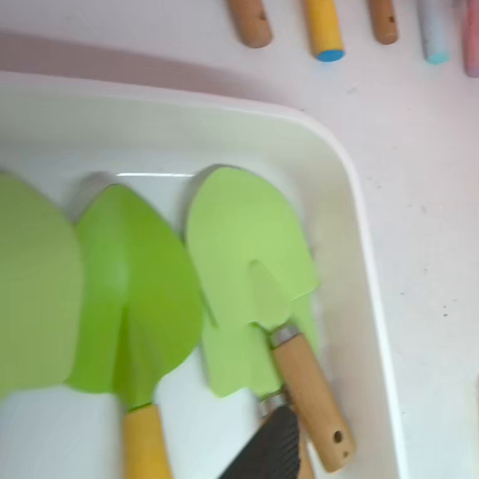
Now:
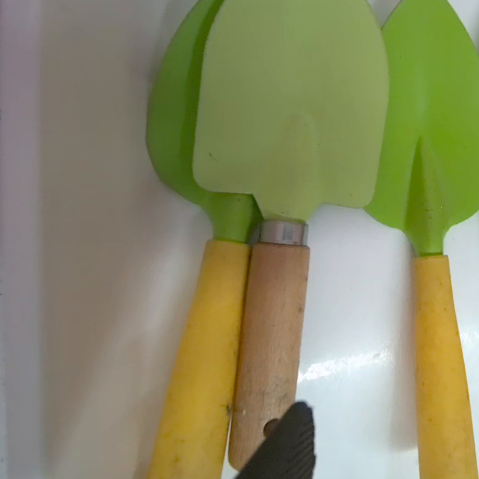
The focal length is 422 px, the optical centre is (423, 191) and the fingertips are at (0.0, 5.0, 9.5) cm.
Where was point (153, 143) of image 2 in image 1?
out of view
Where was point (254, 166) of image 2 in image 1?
out of view
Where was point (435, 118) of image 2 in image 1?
[138, 288]
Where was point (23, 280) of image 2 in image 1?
out of view
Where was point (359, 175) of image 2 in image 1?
[54, 356]
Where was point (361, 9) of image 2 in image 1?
[49, 215]
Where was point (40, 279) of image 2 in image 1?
out of view
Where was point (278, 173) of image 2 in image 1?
out of view
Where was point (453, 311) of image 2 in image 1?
[164, 455]
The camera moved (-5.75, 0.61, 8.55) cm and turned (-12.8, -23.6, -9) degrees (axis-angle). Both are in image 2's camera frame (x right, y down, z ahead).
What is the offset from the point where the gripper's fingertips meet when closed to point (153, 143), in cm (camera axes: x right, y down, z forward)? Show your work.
In image 1: out of view, so can't triangulate
Estimated depth ≈ 15.6 cm
Right of the camera = (x - centre x) × depth / focal length = (153 - 423) × 15.6 / 422 = -10.0 cm
Down from the camera = (y - centre y) × depth / focal length = (143 - 191) × 15.6 / 422 = -1.8 cm
Offset = (right, down, depth) - fingertips = (-10.0, -1.8, 15.6) - (0.0, 5.0, 9.5) = (-10.0, -6.8, 6.1) cm
Between the fingers? no
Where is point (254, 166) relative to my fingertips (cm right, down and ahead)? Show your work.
In image 1: out of view, so can't triangulate
Estimated depth ≈ 16.4 cm
Right of the camera = (x - centre x) × depth / focal length = (254 - 423) × 16.4 / 422 = -6.6 cm
Down from the camera = (y - centre y) × depth / focal length = (166 - 191) × 16.4 / 422 = -1.0 cm
Offset = (right, down, depth) - fingertips = (-6.6, -1.0, 16.4) - (0.0, 5.0, 9.5) = (-6.6, -6.0, 6.9) cm
Between the fingers? no
